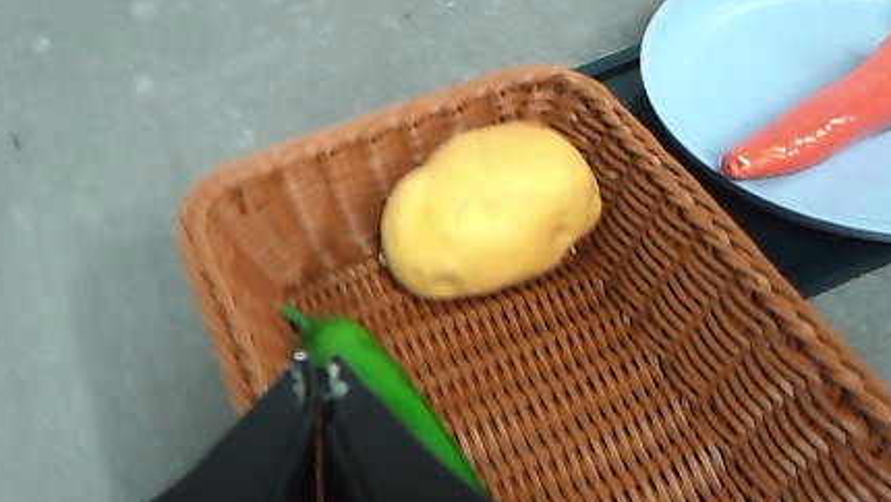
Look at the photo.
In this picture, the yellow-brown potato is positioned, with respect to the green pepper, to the right.
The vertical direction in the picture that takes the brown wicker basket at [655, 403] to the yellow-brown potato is up.
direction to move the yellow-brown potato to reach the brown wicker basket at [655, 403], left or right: right
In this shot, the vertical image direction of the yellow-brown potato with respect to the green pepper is up.
